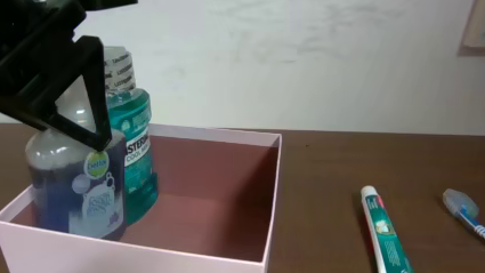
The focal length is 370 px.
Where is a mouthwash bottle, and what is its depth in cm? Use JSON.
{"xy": [128, 99], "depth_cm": 34.6}
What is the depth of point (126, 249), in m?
0.232
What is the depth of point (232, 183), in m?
0.420
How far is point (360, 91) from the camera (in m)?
0.585
